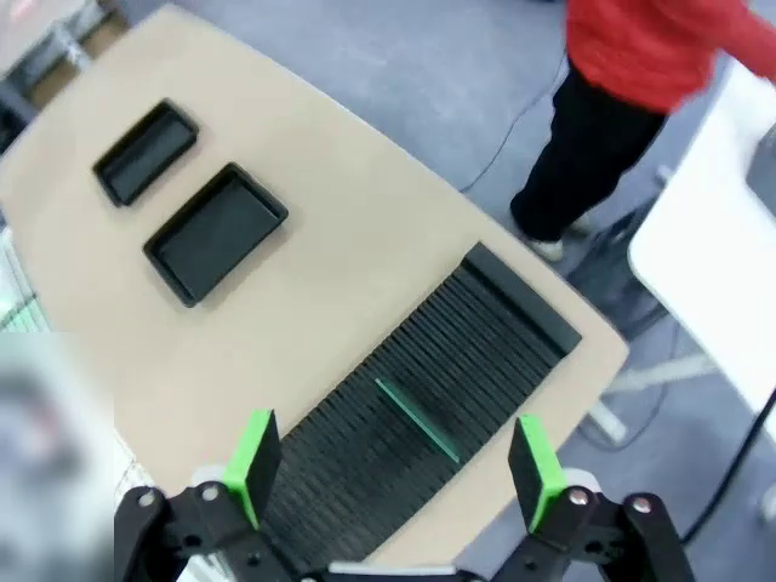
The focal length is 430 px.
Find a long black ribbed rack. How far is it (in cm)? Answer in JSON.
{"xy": [480, 344], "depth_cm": 52.6}
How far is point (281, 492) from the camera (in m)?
0.48
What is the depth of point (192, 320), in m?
0.57
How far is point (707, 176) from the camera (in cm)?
61.0
